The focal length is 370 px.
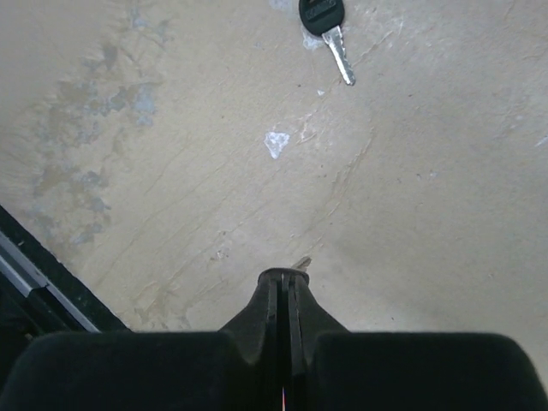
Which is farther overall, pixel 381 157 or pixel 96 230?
pixel 96 230

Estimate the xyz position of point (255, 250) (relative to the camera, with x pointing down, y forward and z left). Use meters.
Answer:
(0.030, 0.248, 0.012)

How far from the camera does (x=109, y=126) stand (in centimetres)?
29.2

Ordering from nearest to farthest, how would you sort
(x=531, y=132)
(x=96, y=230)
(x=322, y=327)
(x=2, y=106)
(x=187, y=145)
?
1. (x=322, y=327)
2. (x=531, y=132)
3. (x=187, y=145)
4. (x=96, y=230)
5. (x=2, y=106)

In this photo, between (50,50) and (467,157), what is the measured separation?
0.33 meters

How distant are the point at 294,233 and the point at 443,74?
0.420 feet

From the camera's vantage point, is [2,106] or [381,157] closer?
[381,157]

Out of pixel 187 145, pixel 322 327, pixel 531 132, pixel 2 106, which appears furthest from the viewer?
pixel 2 106

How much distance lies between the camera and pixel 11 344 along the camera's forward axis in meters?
0.29

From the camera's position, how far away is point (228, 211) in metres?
0.26

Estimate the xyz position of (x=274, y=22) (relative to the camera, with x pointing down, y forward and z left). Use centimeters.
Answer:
(-11.9, 24.3, 0.0)

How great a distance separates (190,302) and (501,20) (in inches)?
10.21

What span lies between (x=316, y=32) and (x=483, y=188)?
0.443 ft

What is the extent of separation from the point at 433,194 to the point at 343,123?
6.8 cm

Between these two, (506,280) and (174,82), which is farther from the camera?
(174,82)

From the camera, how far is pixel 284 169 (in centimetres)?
24.1

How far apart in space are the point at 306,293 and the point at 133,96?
0.23m

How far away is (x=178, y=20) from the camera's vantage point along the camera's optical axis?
0.881 feet

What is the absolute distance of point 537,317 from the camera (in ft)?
0.62

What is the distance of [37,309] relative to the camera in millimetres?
316

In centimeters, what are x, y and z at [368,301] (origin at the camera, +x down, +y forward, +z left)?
(5.8, 22.2, -5.7)

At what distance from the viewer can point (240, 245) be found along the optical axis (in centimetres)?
25.2

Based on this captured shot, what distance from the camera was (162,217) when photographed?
0.28 metres
